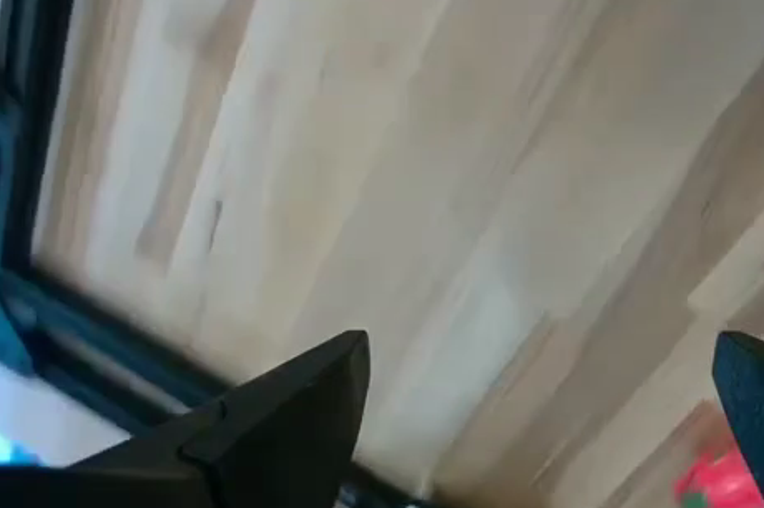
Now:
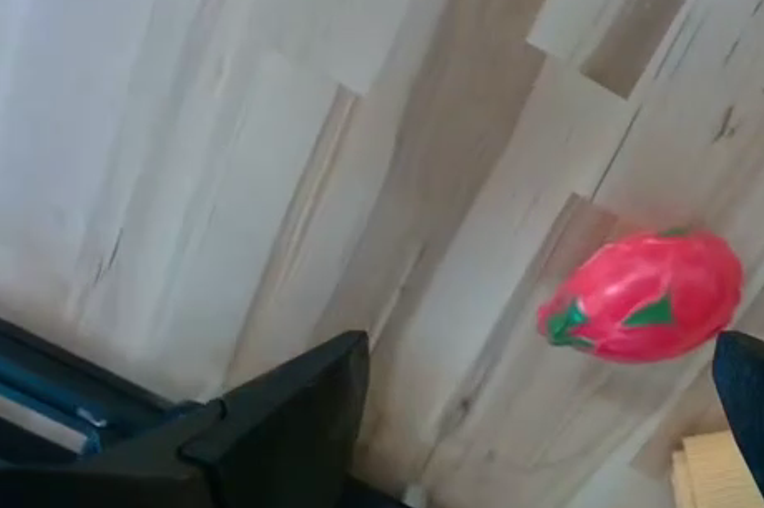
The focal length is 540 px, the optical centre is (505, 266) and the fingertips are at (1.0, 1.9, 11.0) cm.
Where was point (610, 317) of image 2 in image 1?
out of view
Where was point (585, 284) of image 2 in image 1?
[712, 475]
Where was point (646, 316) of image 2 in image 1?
out of view
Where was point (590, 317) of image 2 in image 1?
[713, 505]
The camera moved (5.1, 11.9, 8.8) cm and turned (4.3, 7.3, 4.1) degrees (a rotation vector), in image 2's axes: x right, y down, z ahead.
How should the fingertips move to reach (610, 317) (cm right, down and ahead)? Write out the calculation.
In image 1: out of view, so can't triangulate
Depth ≈ 18.4 cm
Right of the camera = (x − centre x) × depth / focal length = (610 − 505) × 18.4 / 540 = 3.6 cm
Down from the camera = (y − centre y) × depth / focal length = (317 − 266) × 18.4 / 540 = 1.7 cm
Offset = (right, down, depth) − fingertips = (3.6, 1.7, 18.4) − (1.0, 1.9, 11.0) = (2.6, -0.2, 7.4) cm
Between the fingers? no
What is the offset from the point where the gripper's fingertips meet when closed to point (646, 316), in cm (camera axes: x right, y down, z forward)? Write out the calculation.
In image 1: out of view, so can't triangulate
Depth ≈ 18.2 cm
Right of the camera = (x − centre x) × depth / focal length = (646 − 505) × 18.2 / 540 = 4.8 cm
Down from the camera = (y − centre y) × depth / focal length = (316 − 266) × 18.2 / 540 = 1.7 cm
Offset = (right, down, depth) − fingertips = (4.8, 1.7, 18.2) − (1.0, 1.9, 11.0) = (3.8, -0.2, 7.2) cm
Between the fingers? no
